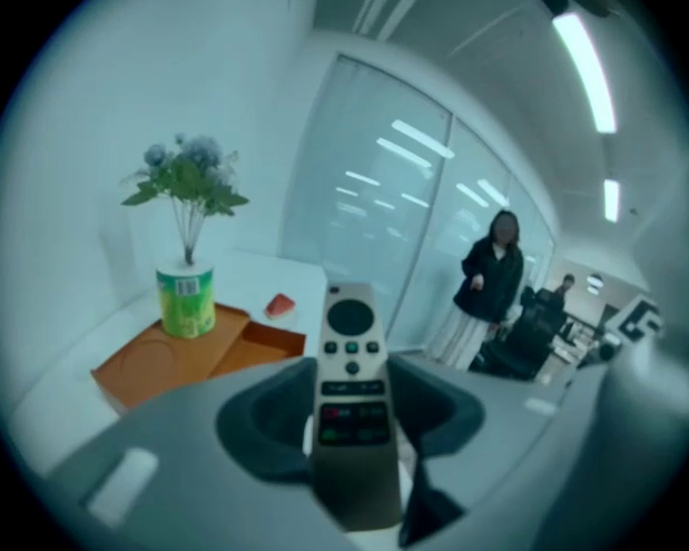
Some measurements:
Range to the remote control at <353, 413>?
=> I'd say 77 mm.
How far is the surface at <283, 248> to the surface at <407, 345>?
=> Around 1560 mm, point to point.
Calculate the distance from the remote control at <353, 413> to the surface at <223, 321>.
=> Close to 292 mm.
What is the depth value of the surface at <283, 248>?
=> It's roughly 1078 mm from the lens.
